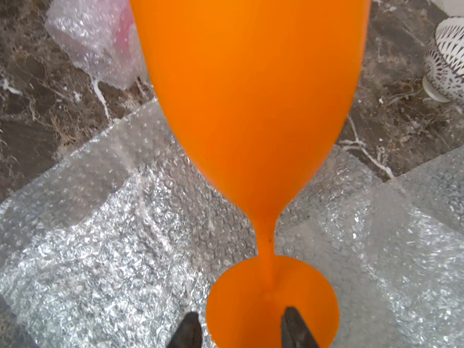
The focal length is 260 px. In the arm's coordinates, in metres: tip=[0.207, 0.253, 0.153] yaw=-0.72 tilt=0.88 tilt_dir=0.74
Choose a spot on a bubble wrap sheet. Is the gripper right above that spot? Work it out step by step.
Bubble wrap sheet: at (143, 261)
Where the gripper would land: (228, 314)
Error right in the picture ≈ -0.069 m
Error up in the picture ≈ 0.035 m
Picture right, in the arm's axes = (cos(yaw), sin(yaw)) = (cos(-0.72), sin(-0.72)) = (0.752, -0.659)
Picture up, in the arm's axes = (-sin(yaw), cos(yaw)) = (0.659, 0.752)
Move = error right × picture right + error up × picture up = -0.069 × (0.752, -0.659) + 0.035 × (0.659, 0.752) = (-0.029, 0.072) m
Goal = tip + move = (0.207, 0.253) + (-0.029, 0.072) = (0.178, 0.325) m
Distance to move = √((-0.029)² + 0.072²) = 0.078 m
Lined up (within 0.02 m)? 0.078 ≥ 0.02, so no
